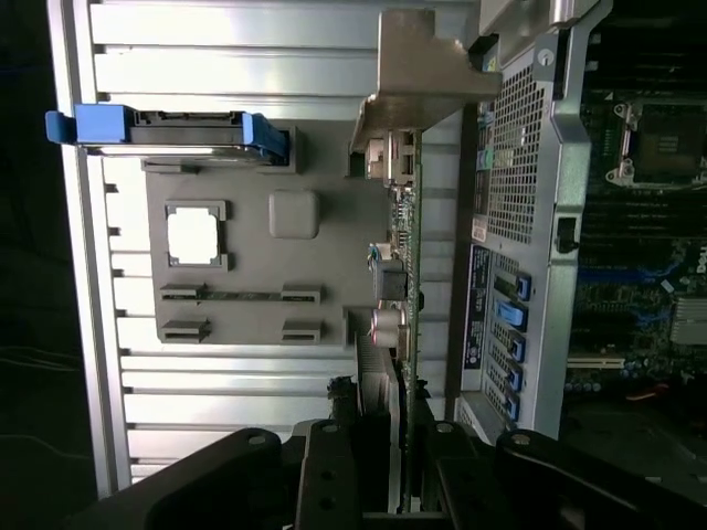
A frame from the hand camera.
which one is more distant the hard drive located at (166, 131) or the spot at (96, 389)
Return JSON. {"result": "spot at (96, 389)"}
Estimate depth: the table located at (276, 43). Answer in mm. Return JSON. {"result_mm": 376}
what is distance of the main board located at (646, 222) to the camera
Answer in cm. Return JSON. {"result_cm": 38.5}
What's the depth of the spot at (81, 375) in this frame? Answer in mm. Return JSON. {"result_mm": 1328}
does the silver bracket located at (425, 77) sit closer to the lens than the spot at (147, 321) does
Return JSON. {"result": true}
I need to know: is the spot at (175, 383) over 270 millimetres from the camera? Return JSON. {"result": true}
